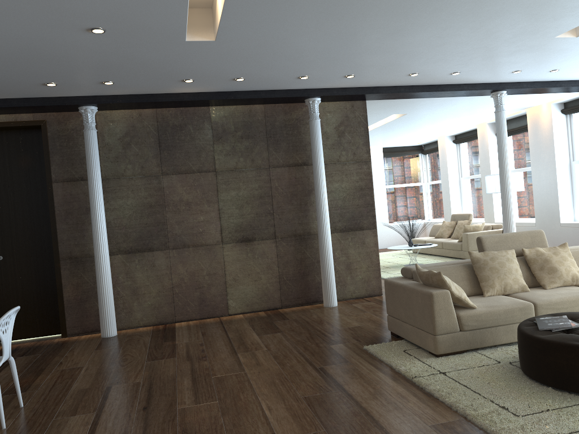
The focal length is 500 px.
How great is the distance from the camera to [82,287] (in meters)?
6.51

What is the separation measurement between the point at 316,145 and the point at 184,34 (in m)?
2.93

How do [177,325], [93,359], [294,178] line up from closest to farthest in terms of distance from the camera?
[93,359]
[177,325]
[294,178]

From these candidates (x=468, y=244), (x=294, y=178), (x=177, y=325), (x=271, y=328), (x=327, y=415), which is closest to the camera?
(x=327, y=415)

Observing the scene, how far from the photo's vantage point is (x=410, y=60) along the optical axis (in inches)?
228

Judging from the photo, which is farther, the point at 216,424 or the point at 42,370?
the point at 42,370

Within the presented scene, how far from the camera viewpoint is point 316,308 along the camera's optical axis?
6.91 m

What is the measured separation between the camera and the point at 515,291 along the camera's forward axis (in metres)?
4.87

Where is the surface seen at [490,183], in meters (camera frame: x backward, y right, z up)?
(-9.78, 3.92, 0.65)

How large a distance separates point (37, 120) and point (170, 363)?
3.69 meters

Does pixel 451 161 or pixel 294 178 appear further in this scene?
pixel 451 161

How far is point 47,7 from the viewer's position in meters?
3.61

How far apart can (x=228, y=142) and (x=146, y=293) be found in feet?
7.61

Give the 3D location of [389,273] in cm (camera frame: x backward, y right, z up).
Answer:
(-947, 190, -107)

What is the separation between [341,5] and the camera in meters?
4.03

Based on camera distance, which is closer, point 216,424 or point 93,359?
point 216,424

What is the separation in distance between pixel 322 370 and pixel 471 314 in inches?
54.4

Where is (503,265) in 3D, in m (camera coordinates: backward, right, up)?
(-4.93, 2.10, -0.48)

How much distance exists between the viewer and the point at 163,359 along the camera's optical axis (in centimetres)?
507

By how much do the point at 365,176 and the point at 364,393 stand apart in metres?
4.21

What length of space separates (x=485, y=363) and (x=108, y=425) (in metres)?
2.92

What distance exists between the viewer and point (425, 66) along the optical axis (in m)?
6.14

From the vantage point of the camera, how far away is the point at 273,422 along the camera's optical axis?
3.32 metres
